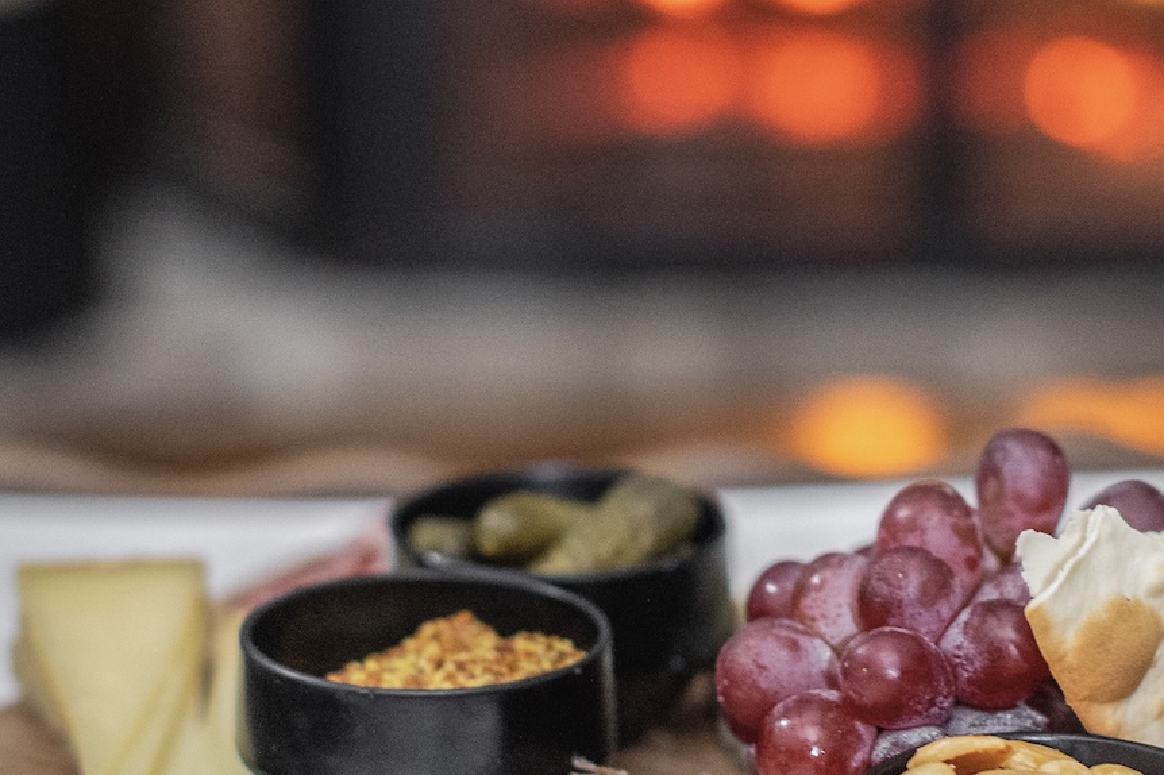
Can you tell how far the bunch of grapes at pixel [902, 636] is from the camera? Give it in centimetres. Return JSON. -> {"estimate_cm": 84.7}
